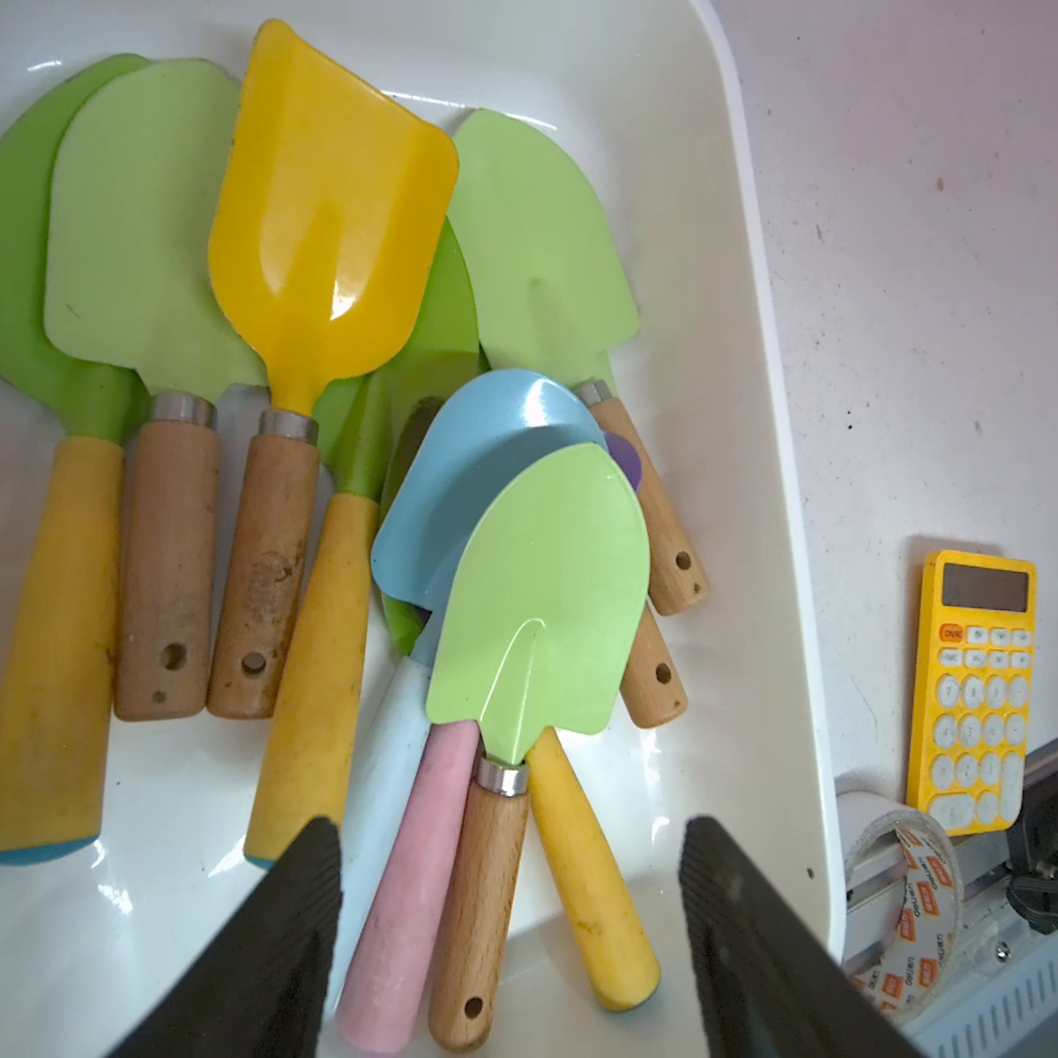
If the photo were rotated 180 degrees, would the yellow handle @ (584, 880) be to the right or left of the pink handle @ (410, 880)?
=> left
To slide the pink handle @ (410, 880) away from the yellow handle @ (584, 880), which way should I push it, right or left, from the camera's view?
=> left
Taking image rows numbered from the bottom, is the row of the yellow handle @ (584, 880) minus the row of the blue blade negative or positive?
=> negative
